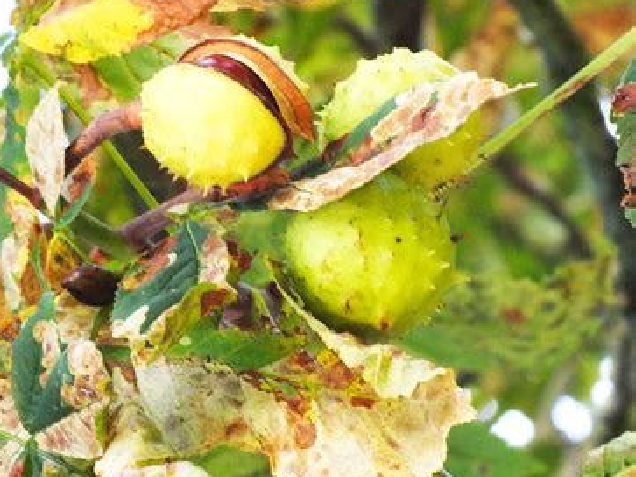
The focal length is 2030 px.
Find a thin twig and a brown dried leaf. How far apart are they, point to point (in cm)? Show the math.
Thin twig: at (104, 132), depth ≈ 65.6 cm
Brown dried leaf: at (309, 418), depth ≈ 62.8 cm
Difference in the image plane ≈ 11.1 cm
Depth difference = 65.6 - 62.8 = 2.8 cm
Total distance = √(difference in the image plane² + depth difference²) = √(11.1² + 2.8²) = 11.4 cm
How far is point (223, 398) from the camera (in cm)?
64.4
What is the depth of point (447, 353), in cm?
94.4
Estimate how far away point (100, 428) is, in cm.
63.9
